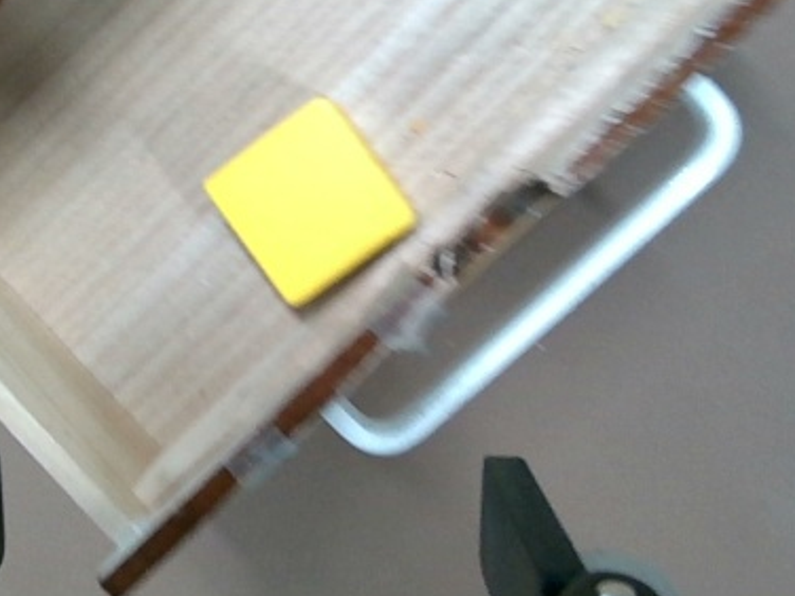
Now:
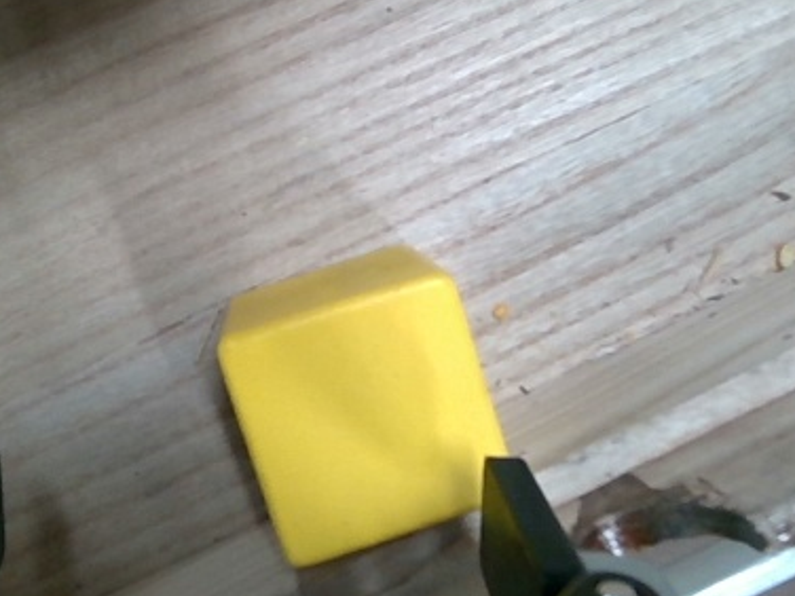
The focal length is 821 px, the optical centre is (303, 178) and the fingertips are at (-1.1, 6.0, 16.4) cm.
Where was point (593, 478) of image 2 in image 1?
[473, 200]
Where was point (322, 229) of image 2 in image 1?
[278, 112]
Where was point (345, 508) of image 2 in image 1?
[320, 275]
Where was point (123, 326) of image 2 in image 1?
[175, 216]
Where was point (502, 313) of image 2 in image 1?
[418, 128]
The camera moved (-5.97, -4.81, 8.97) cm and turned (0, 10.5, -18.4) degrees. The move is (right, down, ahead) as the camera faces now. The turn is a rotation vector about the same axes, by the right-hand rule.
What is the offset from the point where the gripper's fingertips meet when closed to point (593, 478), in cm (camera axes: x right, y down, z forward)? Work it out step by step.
Match in image 1: (473, 200)
Lens distortion: small
Corrected for the turn = (473, 200) rotated by (0, -10.5, 18.4) degrees = (307, 227)
Disparity in x = 307 - 593 = -286 px
Pixels from centre = 307 - 303 = 4 px
Depth = (focal length · move right - pixels from centre · move ahead) / disparity = (821 · (-5.97) - 4 · 8.97) / (-286) = (-4901.37 - 35.88) / (-286) = -4937.25 / (-286) = 17.3 cm
Right of the camera = (x - centre x) · depth / focal length = (593 - 303) · 17.3 / 821 = 6.1 cm
Down from the camera = (y - centre y) · depth / focal length = (478 - 178) · 17.3 / 821 = 6.3 cm
From the fingertips = (right, down, depth) - fingertips = (6.1, 6.3, 17.3) - (-1.1, 6.0, 16.4) = (7.2, 0.3, 0.9) cm
Between the fingers? no
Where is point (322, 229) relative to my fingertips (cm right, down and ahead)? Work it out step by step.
Match in image 1: (278, 112)
Lens distortion: small
Corrected for the turn = (278, 112) rotated by (0, -10.5, 18.4) degrees = (150, 82)
Disparity in x = 150 - 322 = -172 px
Pixels from centre = 150 - 303 = -153 px
Depth = (focal length · move right - pixels from centre · move ahead) / disparity = (821 · (-5.97) - (-153) · 8.97) / (-172) = (-4901.37 - (-1372.41)) / (-172) = -3528.96 / (-172) = 20.5 cm
Right of the camera = (x - centre x) · depth / focal length = (322 - 303) · 20.5 / 821 = 0.5 cm
Down from the camera = (y - centre y) · depth / focal length = (229 - 178) · 20.5 / 821 = 1.3 cm
From the fingertips = (right, down, depth) - fingertips = (0.5, 1.3, 20.5) - (-1.1, 6.0, 16.4) = (1.6, -4.7, 4.1) cm
Between the fingers? no
